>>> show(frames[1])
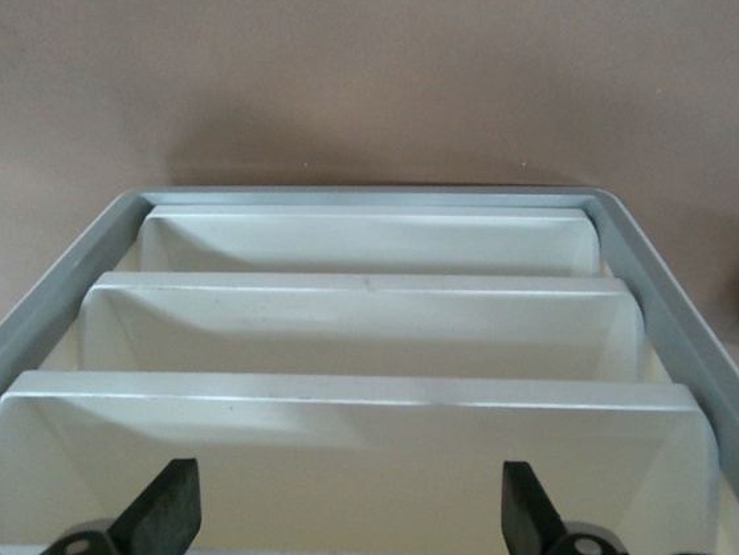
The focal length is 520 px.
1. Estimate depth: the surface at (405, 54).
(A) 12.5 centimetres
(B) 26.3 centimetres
B
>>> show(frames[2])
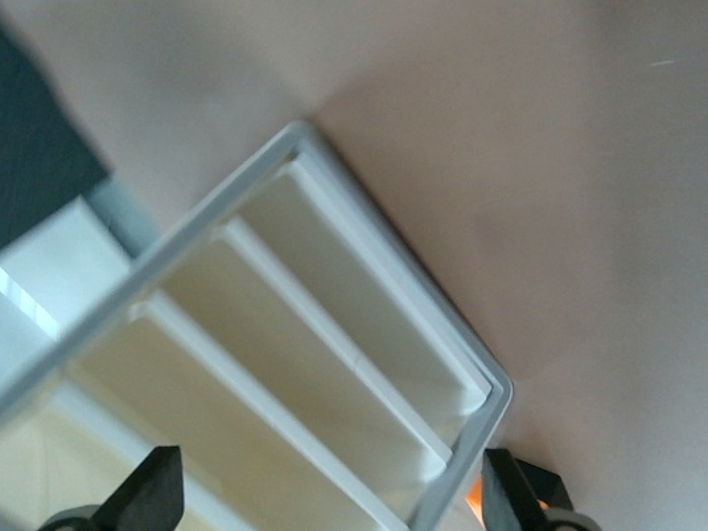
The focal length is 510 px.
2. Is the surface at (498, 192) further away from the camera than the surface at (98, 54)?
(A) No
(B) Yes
A
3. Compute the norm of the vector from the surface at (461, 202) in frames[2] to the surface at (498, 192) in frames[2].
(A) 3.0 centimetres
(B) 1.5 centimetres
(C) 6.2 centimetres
A
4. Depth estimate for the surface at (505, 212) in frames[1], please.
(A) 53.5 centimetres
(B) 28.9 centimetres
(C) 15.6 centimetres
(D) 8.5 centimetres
B
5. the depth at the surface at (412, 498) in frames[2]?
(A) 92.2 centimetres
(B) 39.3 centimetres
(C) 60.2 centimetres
B
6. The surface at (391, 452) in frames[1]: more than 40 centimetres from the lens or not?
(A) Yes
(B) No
B
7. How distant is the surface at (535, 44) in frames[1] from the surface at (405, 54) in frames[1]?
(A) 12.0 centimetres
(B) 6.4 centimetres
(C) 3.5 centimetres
B
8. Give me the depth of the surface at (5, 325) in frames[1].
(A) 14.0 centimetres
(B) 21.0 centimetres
B
